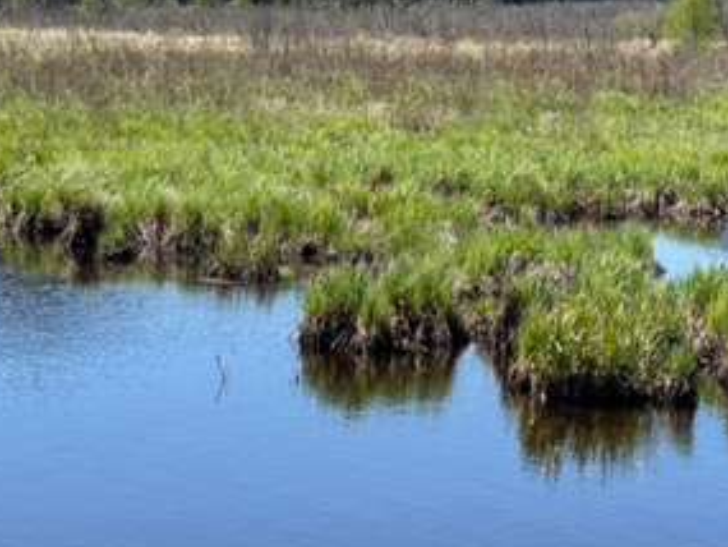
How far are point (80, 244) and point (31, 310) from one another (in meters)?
3.43

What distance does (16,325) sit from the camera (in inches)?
619

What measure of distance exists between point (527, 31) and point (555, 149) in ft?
119

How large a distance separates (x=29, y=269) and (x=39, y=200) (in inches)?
82.9

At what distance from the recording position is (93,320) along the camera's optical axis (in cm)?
1604

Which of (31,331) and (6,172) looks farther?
(6,172)

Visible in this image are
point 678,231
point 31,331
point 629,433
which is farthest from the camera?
point 678,231

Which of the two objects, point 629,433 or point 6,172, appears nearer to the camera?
point 629,433

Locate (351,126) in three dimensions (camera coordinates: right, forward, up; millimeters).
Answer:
(-213, 27498, 2412)

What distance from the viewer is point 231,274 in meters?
18.3

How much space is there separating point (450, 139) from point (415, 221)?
6.58 meters

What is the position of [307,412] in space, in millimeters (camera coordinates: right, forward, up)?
(-432, 13305, -1086)

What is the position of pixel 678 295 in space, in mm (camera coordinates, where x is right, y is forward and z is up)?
(2764, 14583, -201)

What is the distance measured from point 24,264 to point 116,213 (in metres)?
1.27

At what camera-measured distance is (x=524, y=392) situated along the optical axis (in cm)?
1383

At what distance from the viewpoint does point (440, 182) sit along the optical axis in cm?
2226

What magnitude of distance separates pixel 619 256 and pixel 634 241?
1.40 meters

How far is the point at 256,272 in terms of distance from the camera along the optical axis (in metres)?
18.3

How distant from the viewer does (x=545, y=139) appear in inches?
1047

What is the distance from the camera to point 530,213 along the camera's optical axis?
2127cm

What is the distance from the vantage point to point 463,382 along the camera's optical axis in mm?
14186

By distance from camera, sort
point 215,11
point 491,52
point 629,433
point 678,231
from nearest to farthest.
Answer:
point 629,433 → point 678,231 → point 491,52 → point 215,11
